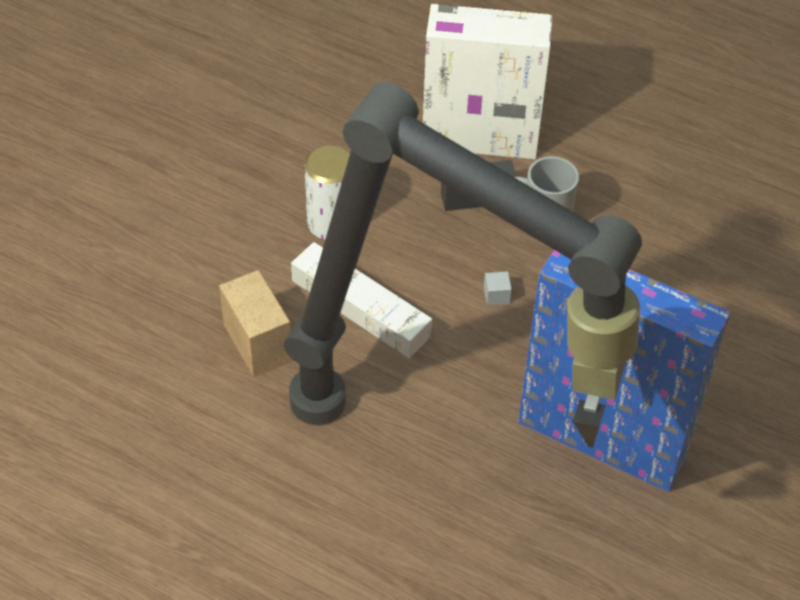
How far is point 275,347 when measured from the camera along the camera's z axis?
6.264 feet

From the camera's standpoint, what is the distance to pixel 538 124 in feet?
6.93

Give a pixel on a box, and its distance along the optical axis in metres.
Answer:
(649, 381), 1.706 metres

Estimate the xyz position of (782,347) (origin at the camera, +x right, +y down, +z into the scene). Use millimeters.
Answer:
(488, 61, 1977)

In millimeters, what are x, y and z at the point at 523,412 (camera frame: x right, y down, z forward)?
(149, 136, 1876)

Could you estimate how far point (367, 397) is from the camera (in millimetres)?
1919

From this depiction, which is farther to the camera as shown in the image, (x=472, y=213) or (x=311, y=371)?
(x=472, y=213)

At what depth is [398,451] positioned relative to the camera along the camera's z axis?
1872 millimetres

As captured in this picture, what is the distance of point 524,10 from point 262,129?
0.46 m

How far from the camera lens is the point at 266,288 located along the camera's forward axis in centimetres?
191.4

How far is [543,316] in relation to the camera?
5.635 feet

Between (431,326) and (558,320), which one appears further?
(431,326)

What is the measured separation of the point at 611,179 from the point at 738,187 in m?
0.17

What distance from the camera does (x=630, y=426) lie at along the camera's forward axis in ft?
5.86

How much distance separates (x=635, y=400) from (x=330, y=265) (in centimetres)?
38.4

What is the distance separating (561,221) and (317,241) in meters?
0.68

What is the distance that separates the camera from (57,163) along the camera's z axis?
7.044 feet

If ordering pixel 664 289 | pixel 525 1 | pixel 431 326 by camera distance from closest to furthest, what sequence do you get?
pixel 664 289
pixel 431 326
pixel 525 1
